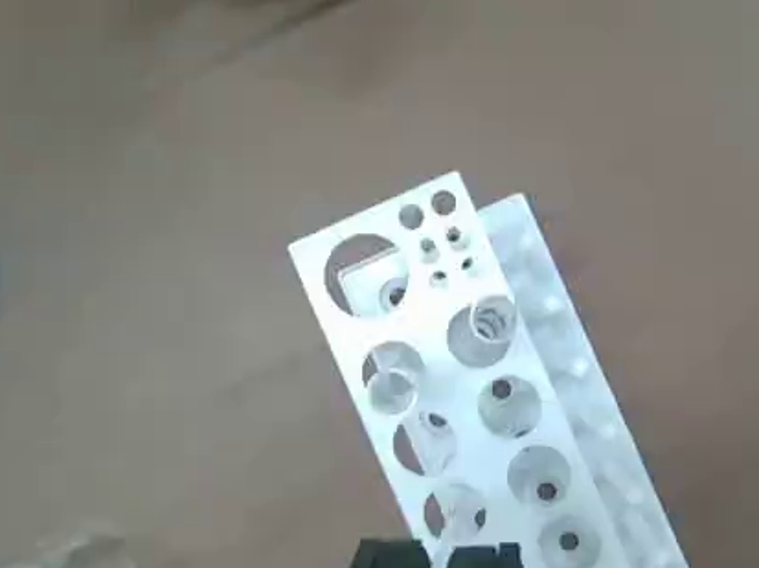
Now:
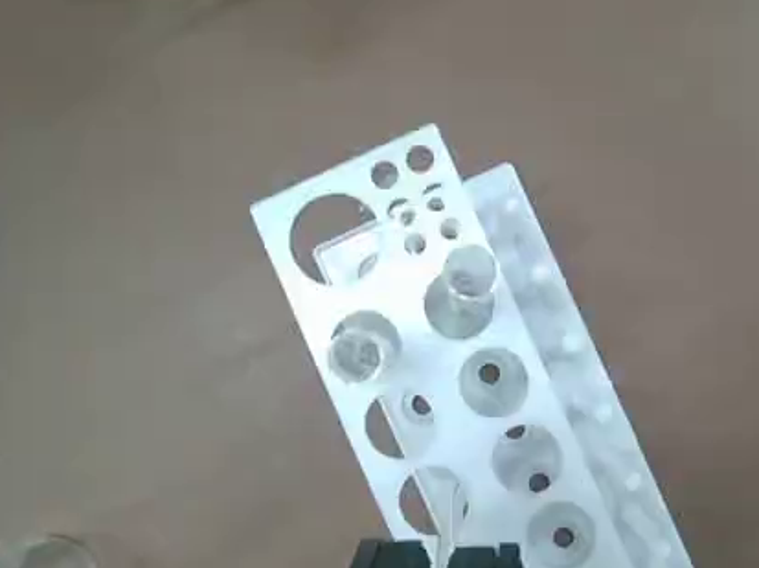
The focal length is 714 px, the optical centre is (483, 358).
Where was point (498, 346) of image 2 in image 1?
[514, 374]
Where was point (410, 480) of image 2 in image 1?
[432, 495]
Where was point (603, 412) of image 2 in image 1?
[608, 430]
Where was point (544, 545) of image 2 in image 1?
[551, 549]
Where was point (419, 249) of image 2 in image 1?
[443, 285]
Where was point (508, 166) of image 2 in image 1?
[519, 196]
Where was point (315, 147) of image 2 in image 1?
[338, 177]
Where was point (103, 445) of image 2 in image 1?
[141, 455]
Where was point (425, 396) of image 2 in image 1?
[441, 412]
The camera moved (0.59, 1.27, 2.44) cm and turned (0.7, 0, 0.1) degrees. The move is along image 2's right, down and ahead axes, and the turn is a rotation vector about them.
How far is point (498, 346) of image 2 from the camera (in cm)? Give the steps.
Match in image 1: (514, 374)
Lens distortion: small
Without the rotation = (514, 374) rotated by (-0.7, 0, -0.1) degrees = (514, 383)
Disparity in y = 383 - 346 = 37 px
Pixels from centre = 383 - 358 = 25 px
Depth = (focal length * move down - pixels from centre * move ahead) / disparity = (714 * 1.27 - 25 * 2.44) / 37 = (906.78 - 61) / 37 = 845.78 / 37 = 22.9 cm
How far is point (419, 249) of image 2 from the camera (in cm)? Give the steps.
Match in image 1: (443, 285)
Lens distortion: small
Without the rotation = (443, 285) rotated by (-0.7, 0, -0.1) degrees = (443, 294)
Disparity in y = 294 - 249 = 45 px
Pixels from centre = 294 - 358 = -64 px
Depth = (focal length * move down - pixels from centre * move ahead) / disparity = (714 * 1.27 - (-64) * 2.44) / 45 = (906.78 - (-156.16)) / 45 = 1062.94 / 45 = 23.6 cm
